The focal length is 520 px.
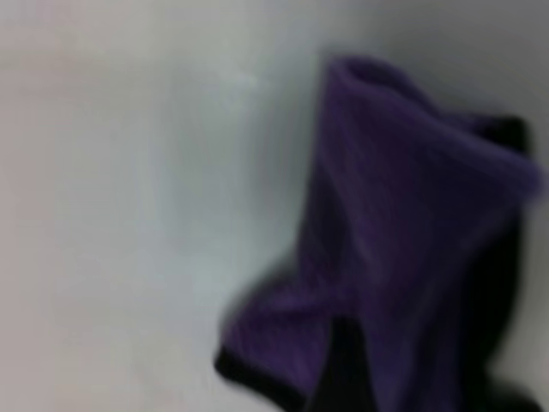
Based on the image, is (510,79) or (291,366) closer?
(510,79)

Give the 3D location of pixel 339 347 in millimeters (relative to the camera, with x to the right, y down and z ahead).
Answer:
(14, 28, 106)

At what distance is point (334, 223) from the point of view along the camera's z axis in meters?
0.16

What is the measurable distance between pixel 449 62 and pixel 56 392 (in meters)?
0.17

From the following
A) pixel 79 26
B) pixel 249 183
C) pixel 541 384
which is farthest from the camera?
pixel 541 384

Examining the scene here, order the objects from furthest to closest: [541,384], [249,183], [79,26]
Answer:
[541,384] → [249,183] → [79,26]

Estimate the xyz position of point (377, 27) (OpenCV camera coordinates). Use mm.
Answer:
(28, -48, 138)

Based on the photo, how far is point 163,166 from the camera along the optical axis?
15.4cm

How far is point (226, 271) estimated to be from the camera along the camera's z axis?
0.17 m

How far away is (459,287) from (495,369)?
0.04 meters

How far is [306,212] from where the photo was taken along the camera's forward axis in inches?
6.33

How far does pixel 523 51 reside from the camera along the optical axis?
0.470ft

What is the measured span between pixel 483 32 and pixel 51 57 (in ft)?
0.37

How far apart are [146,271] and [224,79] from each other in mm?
69

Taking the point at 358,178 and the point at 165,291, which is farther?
the point at 165,291

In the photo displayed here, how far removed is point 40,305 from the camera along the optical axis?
17.5 cm

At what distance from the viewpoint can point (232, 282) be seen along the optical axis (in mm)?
174

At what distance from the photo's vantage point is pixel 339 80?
0.14 m

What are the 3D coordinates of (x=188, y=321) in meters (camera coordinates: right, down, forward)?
(-0.028, 0.038, 0.181)

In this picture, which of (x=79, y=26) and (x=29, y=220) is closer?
(x=79, y=26)

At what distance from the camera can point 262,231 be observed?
0.542ft

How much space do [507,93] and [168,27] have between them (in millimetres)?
95

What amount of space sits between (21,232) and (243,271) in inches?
2.74
